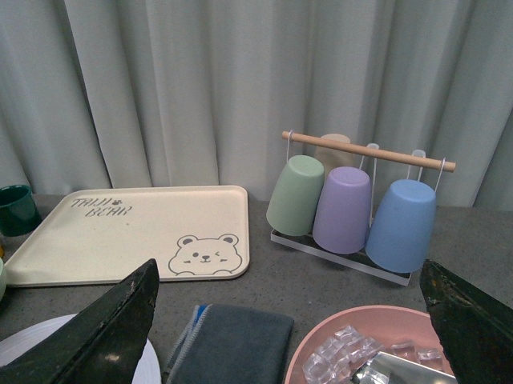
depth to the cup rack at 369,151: 47 cm
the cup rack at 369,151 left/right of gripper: right
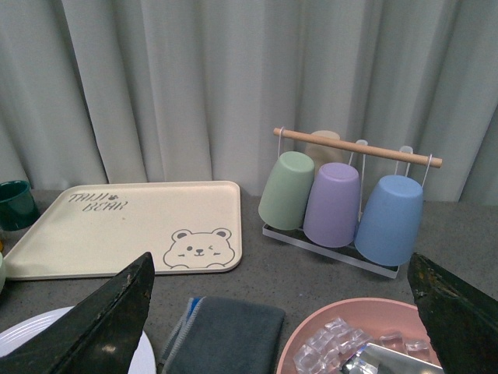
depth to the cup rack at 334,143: 49 cm
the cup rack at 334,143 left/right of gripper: right
